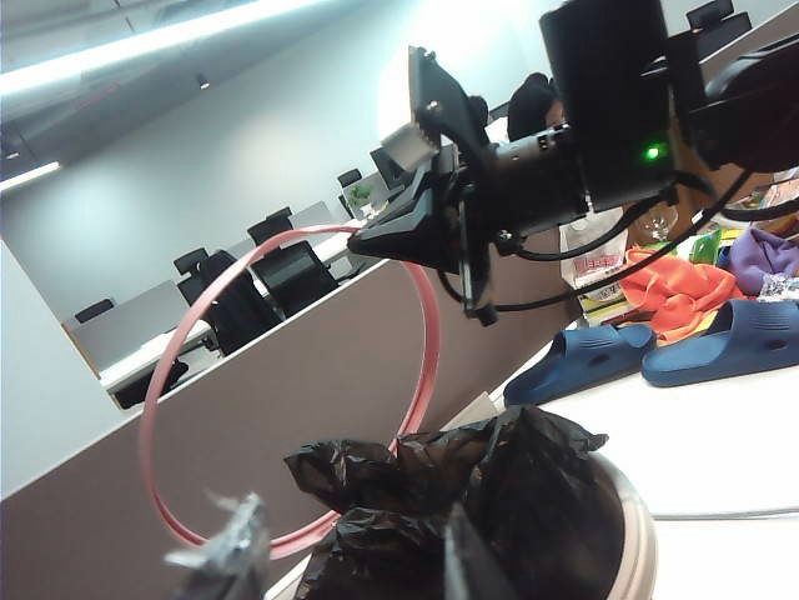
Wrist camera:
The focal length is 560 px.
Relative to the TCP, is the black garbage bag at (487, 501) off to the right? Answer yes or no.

Yes

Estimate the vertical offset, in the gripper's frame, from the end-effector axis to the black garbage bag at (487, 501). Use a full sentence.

The TCP, moving up or down in the gripper frame to center on the black garbage bag at (487, 501), needs to go 15.5cm down.

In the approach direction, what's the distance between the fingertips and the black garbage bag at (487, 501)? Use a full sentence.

For the fingertips to be even with the black garbage bag at (487, 501), the arm must advance 14.4cm.

